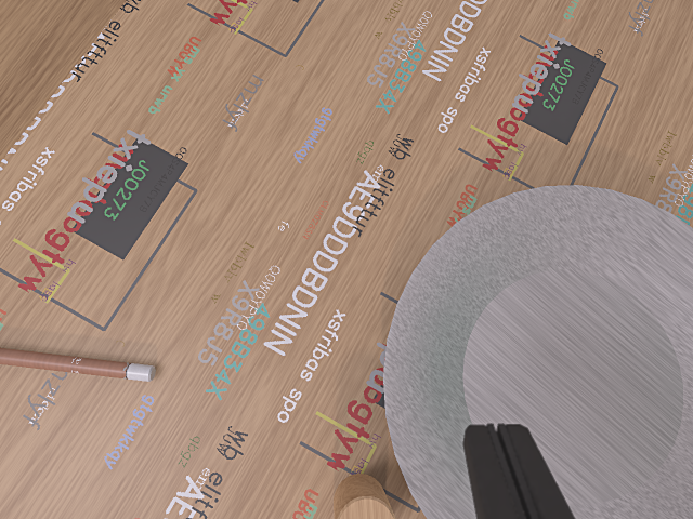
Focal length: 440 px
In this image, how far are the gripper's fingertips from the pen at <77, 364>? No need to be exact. approx. 0.26 metres
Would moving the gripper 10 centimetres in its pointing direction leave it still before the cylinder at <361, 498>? no
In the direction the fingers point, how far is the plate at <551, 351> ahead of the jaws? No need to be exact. approx. 0.15 metres
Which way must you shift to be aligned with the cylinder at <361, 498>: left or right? left
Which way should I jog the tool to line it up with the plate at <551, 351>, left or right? right
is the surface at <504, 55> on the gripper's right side yes
